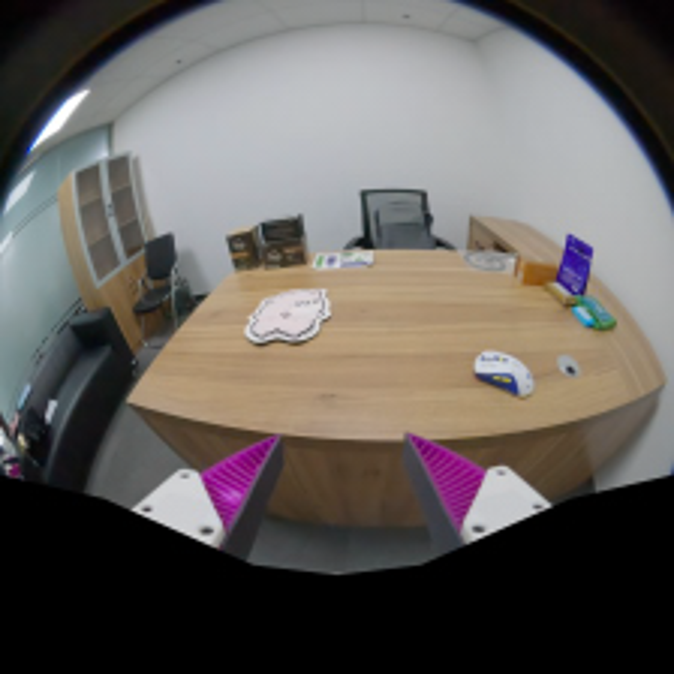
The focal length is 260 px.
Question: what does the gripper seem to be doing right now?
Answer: approaching the desk, open and empty

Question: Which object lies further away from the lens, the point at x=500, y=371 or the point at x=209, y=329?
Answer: The point at x=209, y=329.

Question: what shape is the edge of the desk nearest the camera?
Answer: a gentle outward curve

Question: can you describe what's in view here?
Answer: it's an office with a big wood-look desk in the middle and a few items scattered on top. there's a mesh-backed chair behind it, a cabinet with glass doors, another chair and a dark sofa off to the left. two gripper fingers with magenta ridged pads reach in from the bottom.

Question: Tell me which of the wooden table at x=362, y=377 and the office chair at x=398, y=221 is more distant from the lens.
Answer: The office chair.

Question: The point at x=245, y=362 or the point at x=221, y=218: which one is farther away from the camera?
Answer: The point at x=221, y=218.

